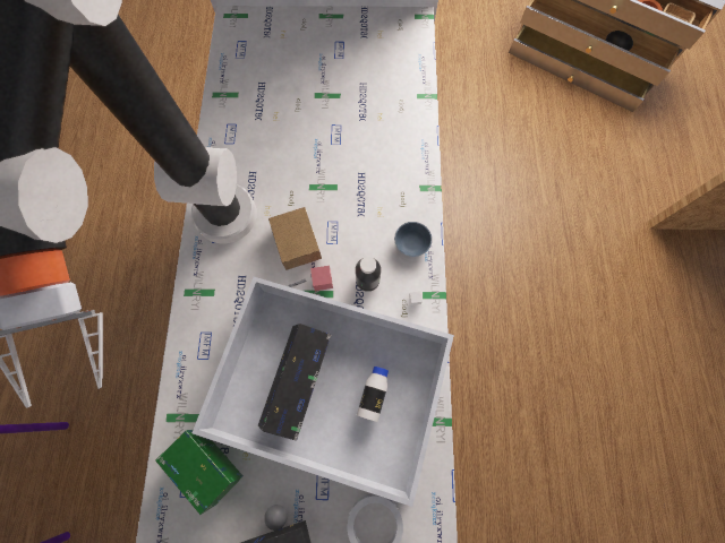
Need depth of the bowl at [412, 239] from the camera. A rough figure will do.
3 ft

What distance is the bottle at [367, 274] from the camera at? A rough figure will do.
3 ft

Work out whether the spot at pixel [366, 450] or the spot at pixel [451, 372] is the more distant one.
the spot at pixel [451, 372]

The spot at pixel [143, 420] to the bowl at [412, 239], how far? A rough figure will do.
4 ft

How far off is the box at [295, 239] from the spot at pixel [452, 210]? A rough figure will do.
4 ft

I need to know which is nearer the camera, the spot at pixel [143, 420] or the box at [295, 239].
the box at [295, 239]

